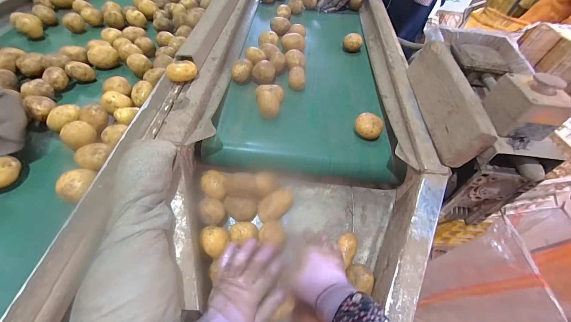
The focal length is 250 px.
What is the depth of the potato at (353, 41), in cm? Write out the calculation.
Edges: (342, 43), (362, 43)
Physical span ≈ 6.0 cm
Span in pixels = 362 − 342 = 20 px
Depth = focal length × physical span ÷ span in pixels = 250 × 6.0 ÷ 20 = 75.0 cm
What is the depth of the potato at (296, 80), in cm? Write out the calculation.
Edges: (296, 66), (296, 91)
Physical span ≈ 5.9 cm
Span in pixels = 91 − 66 = 25 px
Depth = focal length × physical span ÷ span in pixels = 250 × 5.9 ÷ 25 = 59.0 cm
